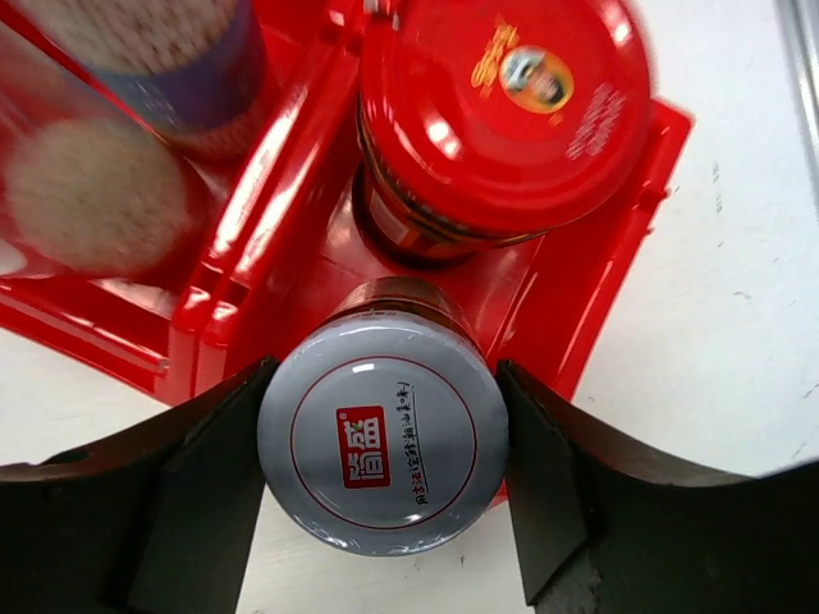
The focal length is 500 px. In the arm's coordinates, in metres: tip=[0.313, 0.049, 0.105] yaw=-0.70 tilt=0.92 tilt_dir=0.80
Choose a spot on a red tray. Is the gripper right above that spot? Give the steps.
Red tray: at (286, 252)
Spot straight below the gripper: (388, 370)
Offset right in the picture ≈ -0.034 m
Offset up in the picture ≈ 0.038 m
Picture right, in the arm's axes = (cos(yaw), sin(yaw)) = (cos(-0.70), sin(-0.70)) = (0.765, -0.644)
Picture up, in the arm's axes = (-sin(yaw), cos(yaw)) = (0.644, 0.765)
Move = offset right × picture right + offset up × picture up = -0.034 × (0.765, -0.644) + 0.038 × (0.644, 0.765) = (-0.002, 0.051) m
Target = tip + move = (0.313, 0.049) + (-0.002, 0.051) = (0.311, 0.100) m
Length of the move = √((-0.002)² + 0.051²) = 0.051 m
Lined up (within 0.02 m)? 0.051 ≥ 0.02, so no
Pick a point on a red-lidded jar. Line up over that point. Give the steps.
Red-lidded jar: at (504, 114)
Spot straight below the gripper: (388, 370)
Offset right in the picture ≈ 0.023 m
Offset up in the picture ≈ 0.057 m
Picture right, in the arm's axes = (cos(yaw), sin(yaw)) = (cos(-0.70), sin(-0.70)) = (0.765, -0.644)
Picture up, in the arm's axes = (-sin(yaw), cos(yaw)) = (0.644, 0.765)
Move = offset right × picture right + offset up × picture up = 0.023 × (0.765, -0.644) + 0.057 × (0.644, 0.765) = (0.054, 0.029) m
Target = tip + move = (0.313, 0.049) + (0.054, 0.029) = (0.367, 0.078) m
Length of the move = √(0.054² + 0.029²) = 0.061 m
Lined up before moving (within 0.02 m)? 0.061 ≥ 0.02, so no
